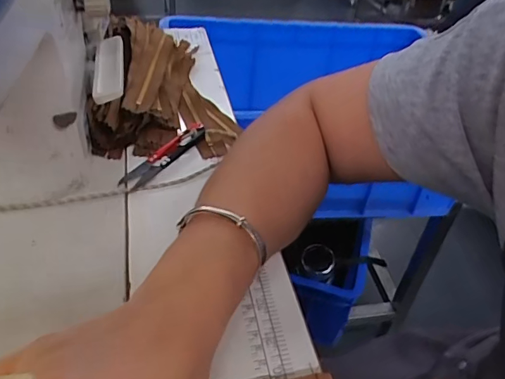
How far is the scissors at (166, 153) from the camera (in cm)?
42.1
